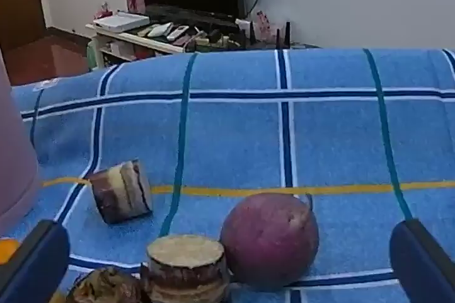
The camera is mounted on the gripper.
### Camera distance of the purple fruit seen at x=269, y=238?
Depth: 171 millimetres.

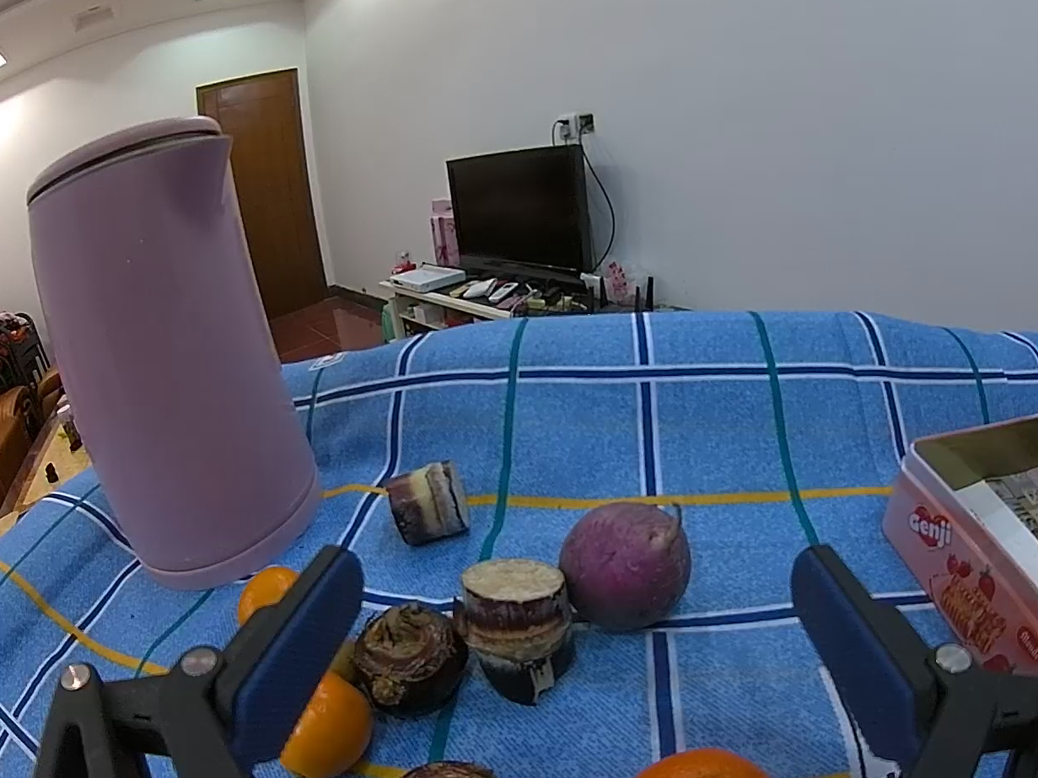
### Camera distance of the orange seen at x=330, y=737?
Depth: 128 millimetres.

